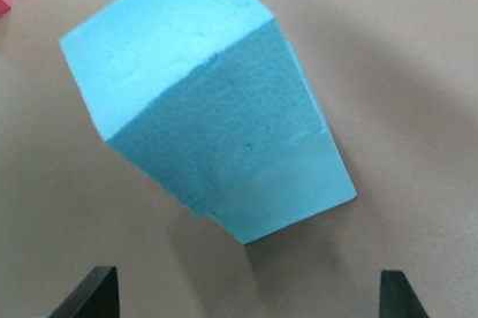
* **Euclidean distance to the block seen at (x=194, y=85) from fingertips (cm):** 7.7
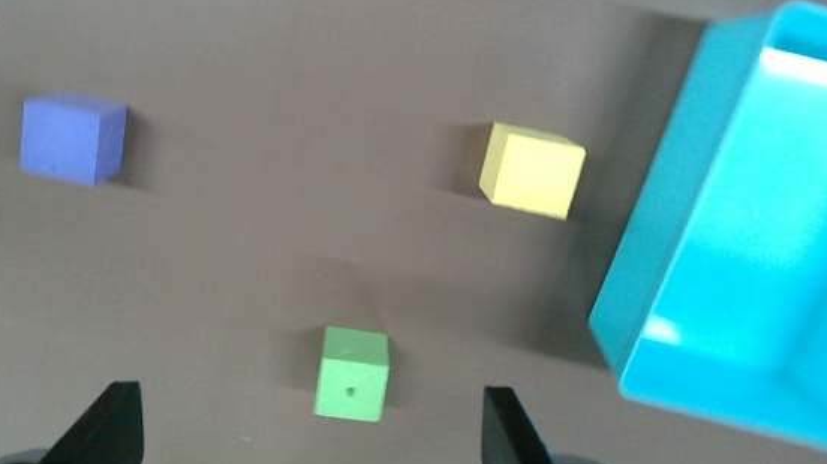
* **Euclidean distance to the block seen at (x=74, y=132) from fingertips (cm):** 38.7
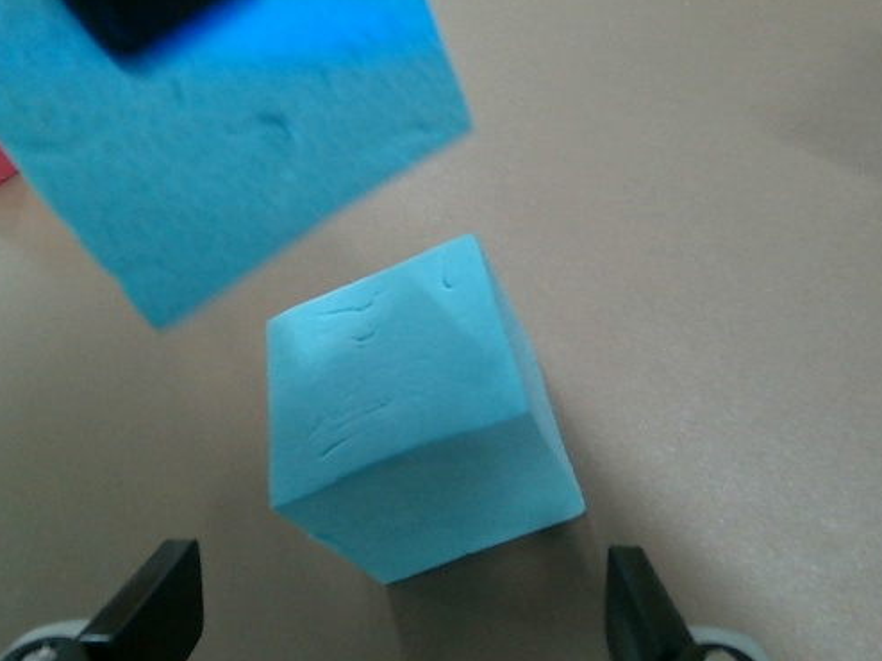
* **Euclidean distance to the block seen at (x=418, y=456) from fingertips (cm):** 2.8
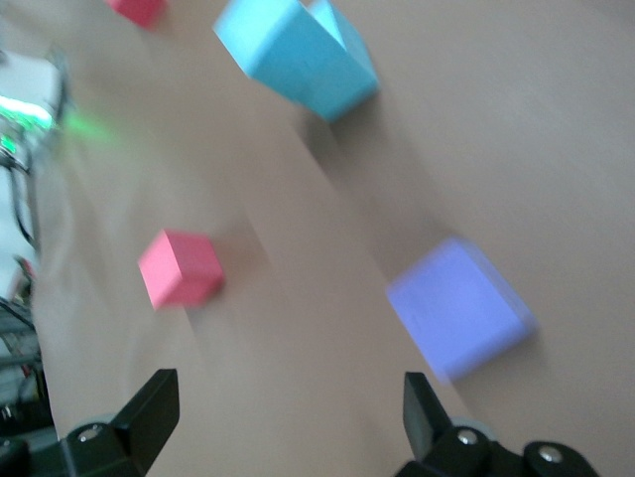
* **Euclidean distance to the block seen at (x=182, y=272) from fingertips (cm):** 26.0
